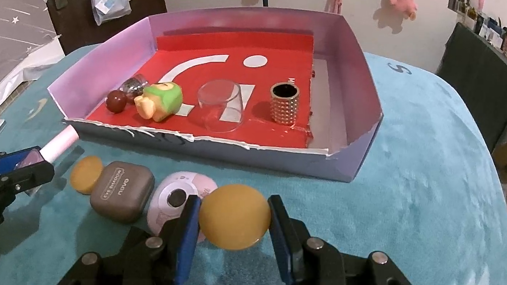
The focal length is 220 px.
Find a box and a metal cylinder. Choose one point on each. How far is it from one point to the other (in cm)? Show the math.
Box: pixel (346, 110), depth ~ 19.6 cm
Metal cylinder: pixel (283, 93), depth ~ 19.1 cm
Gap across the image ~ 6.6 cm
Depth gap = 19.6 - 19.1 = 0.5 cm
Distance = sqrt(gap across the image**2 + depth gap**2) = sqrt(6.6**2 + 0.5**2) = 6.6 cm
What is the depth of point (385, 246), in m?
0.113
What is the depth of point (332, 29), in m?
0.254
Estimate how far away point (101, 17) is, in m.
0.740
